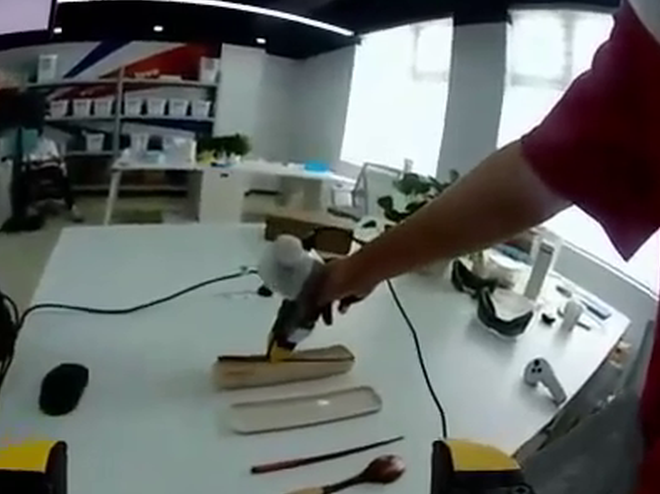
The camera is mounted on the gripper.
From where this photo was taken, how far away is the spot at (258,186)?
About 4.96 metres from the camera.
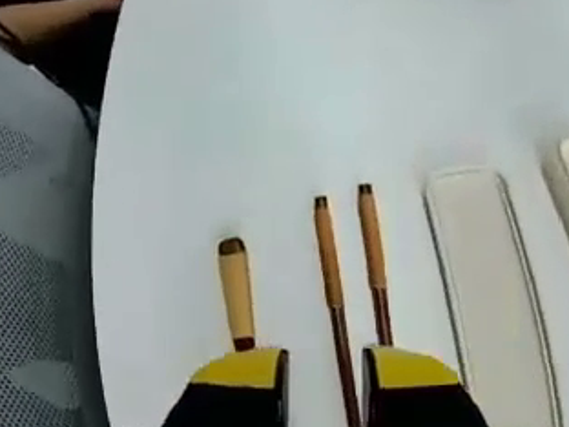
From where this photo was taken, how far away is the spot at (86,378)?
About 0.23 metres from the camera.
